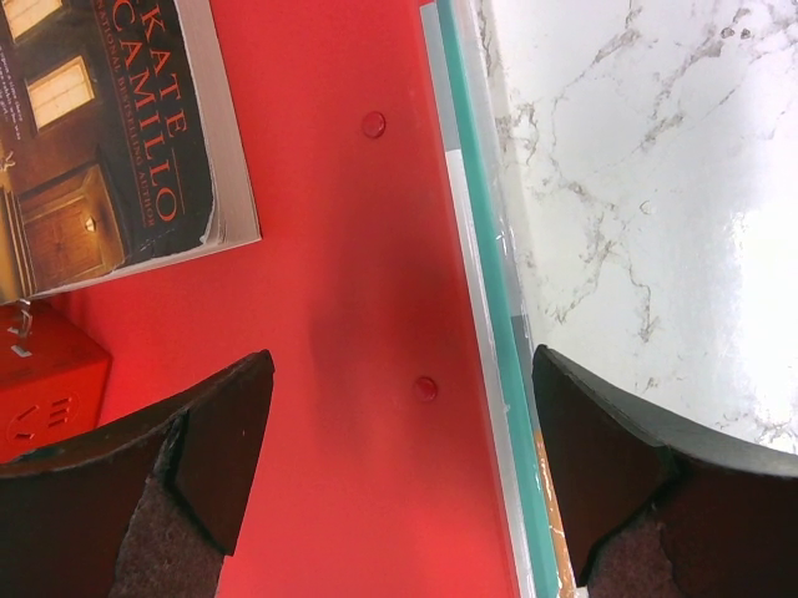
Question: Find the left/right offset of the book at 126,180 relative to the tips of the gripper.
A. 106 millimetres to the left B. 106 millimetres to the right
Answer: A

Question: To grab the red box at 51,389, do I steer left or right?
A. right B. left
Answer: B

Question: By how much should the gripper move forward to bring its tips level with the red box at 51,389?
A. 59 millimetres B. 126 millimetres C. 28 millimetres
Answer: C

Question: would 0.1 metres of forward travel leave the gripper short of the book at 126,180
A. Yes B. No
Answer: B

